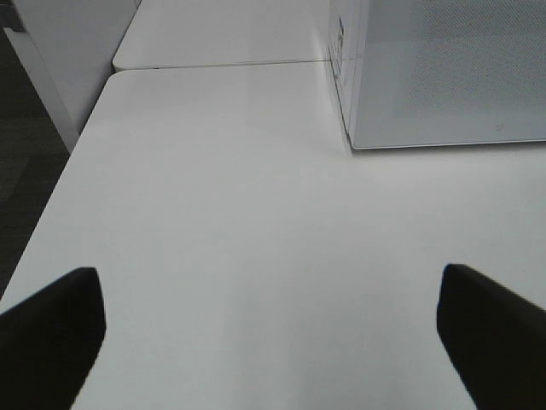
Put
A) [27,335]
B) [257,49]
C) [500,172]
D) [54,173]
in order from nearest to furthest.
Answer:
[27,335] < [500,172] < [257,49] < [54,173]

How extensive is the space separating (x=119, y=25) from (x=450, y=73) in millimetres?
595

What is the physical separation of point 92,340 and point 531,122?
1.781ft

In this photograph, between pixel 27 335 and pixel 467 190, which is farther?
pixel 467 190

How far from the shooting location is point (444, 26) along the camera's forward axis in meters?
0.417

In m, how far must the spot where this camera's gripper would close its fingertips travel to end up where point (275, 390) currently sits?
0.258

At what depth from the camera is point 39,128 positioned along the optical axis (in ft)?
5.893

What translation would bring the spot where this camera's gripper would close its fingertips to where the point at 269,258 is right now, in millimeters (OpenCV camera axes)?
(-2, 42, 312)

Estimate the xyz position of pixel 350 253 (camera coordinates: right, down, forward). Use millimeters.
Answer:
(81, 69, 433)

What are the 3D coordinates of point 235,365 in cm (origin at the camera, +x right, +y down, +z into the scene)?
(-3.1, 15.1, 35.7)

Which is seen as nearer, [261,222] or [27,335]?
[27,335]

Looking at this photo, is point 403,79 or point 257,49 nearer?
point 403,79

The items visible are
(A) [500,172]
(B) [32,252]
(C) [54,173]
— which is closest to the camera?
(B) [32,252]

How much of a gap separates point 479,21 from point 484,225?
8.10 inches

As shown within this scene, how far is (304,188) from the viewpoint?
1.648 feet

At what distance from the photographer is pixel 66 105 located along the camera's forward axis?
0.587 metres

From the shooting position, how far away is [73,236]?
466 mm

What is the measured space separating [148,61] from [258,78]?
7.96 inches

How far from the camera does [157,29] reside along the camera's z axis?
2.665ft

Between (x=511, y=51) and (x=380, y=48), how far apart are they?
139 mm

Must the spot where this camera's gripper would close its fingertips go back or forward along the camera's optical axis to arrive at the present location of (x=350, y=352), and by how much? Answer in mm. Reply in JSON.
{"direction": "forward", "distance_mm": 240}

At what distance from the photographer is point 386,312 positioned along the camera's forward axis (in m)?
0.386

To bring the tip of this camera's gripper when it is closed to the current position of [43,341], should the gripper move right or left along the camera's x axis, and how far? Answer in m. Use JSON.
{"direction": "left", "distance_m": 0.049}

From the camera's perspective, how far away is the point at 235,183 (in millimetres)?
513

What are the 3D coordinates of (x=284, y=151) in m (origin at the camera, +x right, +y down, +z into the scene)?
(0.017, -0.046, 0.551)

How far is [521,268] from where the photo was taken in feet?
1.347

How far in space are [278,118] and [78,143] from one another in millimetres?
279
